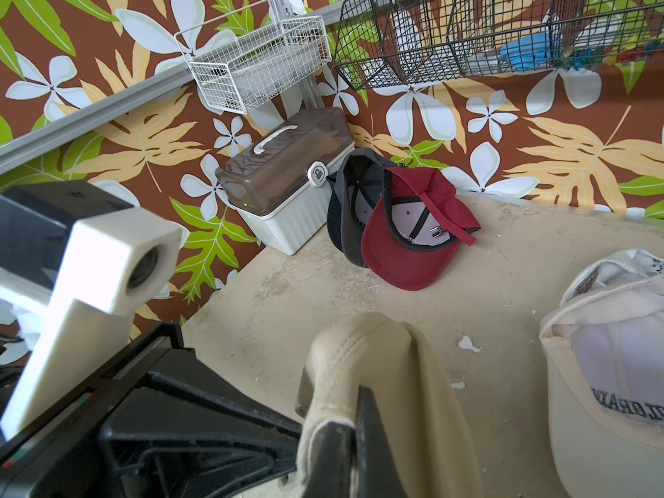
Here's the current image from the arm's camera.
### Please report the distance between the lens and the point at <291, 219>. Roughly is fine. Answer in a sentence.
From the viewpoint of this photo, the point at <291, 219> is 67 cm away.

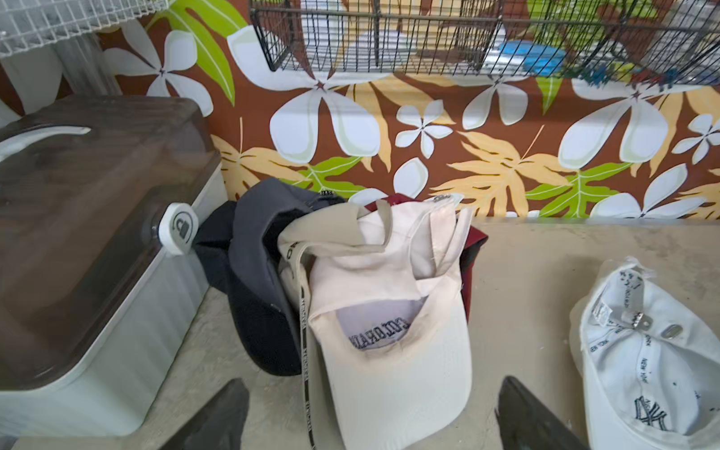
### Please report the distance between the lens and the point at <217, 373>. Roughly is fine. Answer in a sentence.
From the viewpoint of this photo, the point at <217, 373> is 37 cm away.

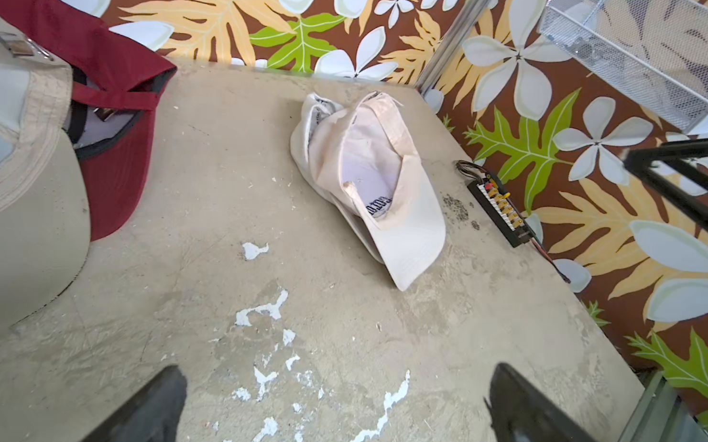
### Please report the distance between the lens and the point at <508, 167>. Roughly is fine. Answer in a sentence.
From the viewpoint of this photo, the point at <508, 167> is 75 cm away.

